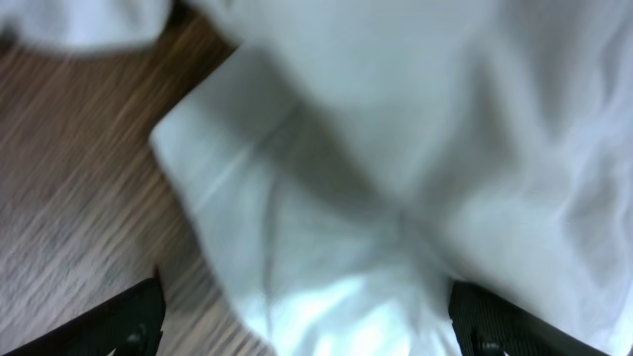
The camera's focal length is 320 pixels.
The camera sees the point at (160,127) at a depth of 8.7 cm.
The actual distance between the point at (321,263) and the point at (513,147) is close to 7.4 cm.
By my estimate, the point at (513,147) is 10.4 cm from the camera.
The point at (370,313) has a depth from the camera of 11.4 cm.
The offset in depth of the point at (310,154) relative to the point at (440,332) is -2.0 cm.
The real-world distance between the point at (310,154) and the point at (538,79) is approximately 7.8 cm.
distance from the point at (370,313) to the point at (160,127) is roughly 9.2 cm
